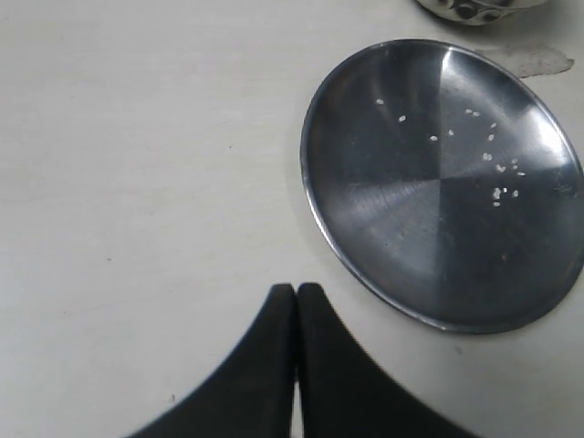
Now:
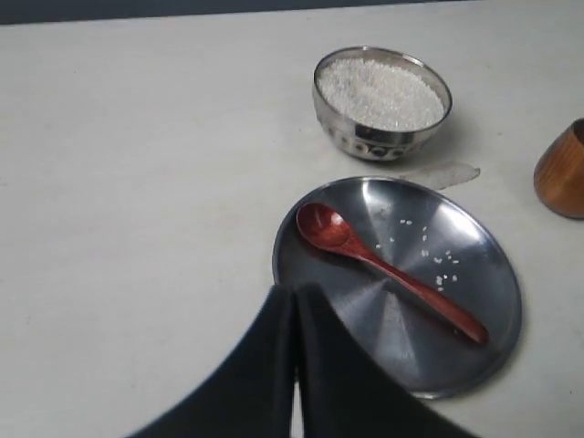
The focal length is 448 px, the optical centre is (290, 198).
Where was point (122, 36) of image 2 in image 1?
out of view
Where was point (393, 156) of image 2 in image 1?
[481, 21]
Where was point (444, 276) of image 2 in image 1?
[504, 190]
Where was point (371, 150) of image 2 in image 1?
[457, 6]
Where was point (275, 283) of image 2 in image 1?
[301, 161]
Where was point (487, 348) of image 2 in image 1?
[536, 283]
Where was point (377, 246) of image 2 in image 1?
[432, 138]
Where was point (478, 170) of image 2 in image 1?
[571, 61]
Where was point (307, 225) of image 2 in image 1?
[355, 92]
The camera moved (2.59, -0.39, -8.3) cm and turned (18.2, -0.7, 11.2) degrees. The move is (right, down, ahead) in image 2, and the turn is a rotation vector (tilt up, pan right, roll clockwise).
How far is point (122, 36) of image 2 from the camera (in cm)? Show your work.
Same point in image 1: out of view, so can't triangulate
Estimated depth ≈ 58.1 cm
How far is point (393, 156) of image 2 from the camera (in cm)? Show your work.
Same point in image 1: (481, 21)
Lens distortion: small
With the camera's turn undone = (481, 21) rotated by (-18.2, 0.7, -11.2) degrees = (450, 140)
Shift in x = 450 − 393 = 57 px
Pixels from centre = 450 − 290 = 160 px
Depth = (focal length × move right − pixels from centre × move ahead) / shift = (448 × 2.59 − 160 × (-8.3)) / 57 = (1160.32 − (-1328)) / 57 = 2488.32 / 57 = 43.7 cm
